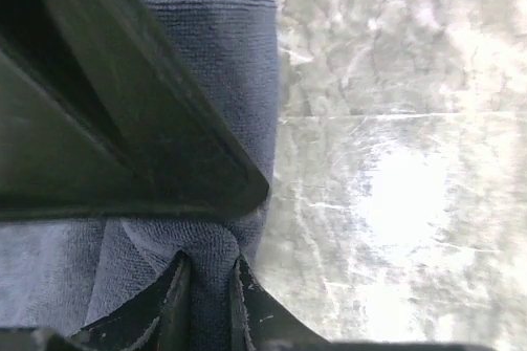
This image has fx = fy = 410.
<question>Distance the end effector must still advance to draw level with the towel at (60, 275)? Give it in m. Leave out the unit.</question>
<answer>0.007</answer>
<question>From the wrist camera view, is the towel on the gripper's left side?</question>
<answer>Yes.</answer>
